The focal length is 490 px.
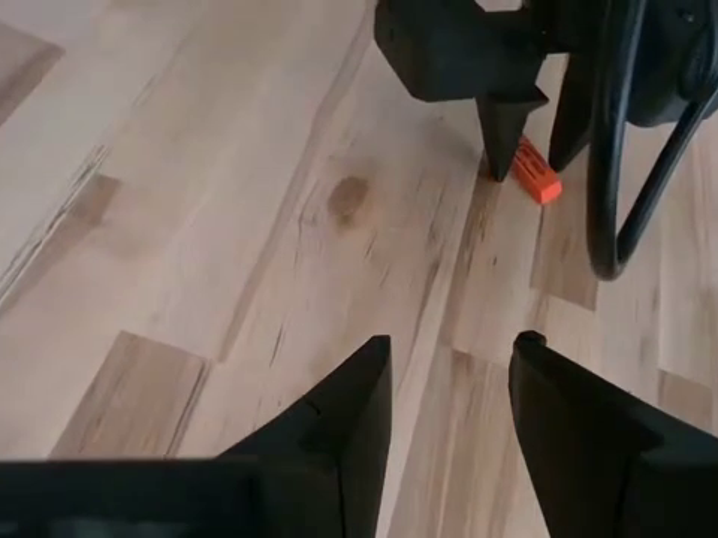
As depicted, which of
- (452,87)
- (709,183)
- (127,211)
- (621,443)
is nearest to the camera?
(621,443)

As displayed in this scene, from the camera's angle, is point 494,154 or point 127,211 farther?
point 494,154

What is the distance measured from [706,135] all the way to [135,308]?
39.8 centimetres

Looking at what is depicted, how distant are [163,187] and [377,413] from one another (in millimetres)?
191

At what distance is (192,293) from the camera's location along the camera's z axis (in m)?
0.220

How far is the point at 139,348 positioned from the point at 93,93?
0.427 feet

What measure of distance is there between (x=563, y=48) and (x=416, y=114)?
0.312ft

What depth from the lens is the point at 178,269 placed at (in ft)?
0.730

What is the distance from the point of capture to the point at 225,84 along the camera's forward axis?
266 mm

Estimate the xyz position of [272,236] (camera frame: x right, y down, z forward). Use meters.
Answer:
(-0.040, -0.015, 0.238)

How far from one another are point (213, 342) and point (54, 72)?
0.155 meters

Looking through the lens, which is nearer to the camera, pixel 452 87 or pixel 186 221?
pixel 452 87

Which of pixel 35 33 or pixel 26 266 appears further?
pixel 35 33

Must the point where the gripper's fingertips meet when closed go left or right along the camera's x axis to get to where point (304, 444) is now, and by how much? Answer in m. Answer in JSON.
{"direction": "left", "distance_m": 0.029}

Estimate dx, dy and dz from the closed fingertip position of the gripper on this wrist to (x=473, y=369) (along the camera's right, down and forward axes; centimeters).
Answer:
(3.4, 3.0, 12.4)

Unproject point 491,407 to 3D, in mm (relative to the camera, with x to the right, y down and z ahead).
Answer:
(64, 66, 226)

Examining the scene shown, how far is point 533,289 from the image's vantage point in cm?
25.7

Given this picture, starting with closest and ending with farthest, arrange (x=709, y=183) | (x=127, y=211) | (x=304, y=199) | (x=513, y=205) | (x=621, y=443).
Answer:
(x=621, y=443) < (x=127, y=211) < (x=304, y=199) < (x=513, y=205) < (x=709, y=183)

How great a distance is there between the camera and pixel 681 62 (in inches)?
7.27

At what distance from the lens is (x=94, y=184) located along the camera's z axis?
230 mm

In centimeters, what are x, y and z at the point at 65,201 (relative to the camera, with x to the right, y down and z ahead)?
(-12.6, -3.0, 22.4)

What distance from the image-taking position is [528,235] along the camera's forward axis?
0.270 metres

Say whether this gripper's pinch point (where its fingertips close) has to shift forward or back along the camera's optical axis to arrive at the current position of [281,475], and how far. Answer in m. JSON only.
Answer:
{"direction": "back", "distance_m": 0.068}

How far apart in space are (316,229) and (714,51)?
0.610 feet

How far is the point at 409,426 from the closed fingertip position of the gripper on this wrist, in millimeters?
119

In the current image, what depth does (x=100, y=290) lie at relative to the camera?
21.3 cm

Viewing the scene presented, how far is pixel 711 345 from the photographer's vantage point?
267mm
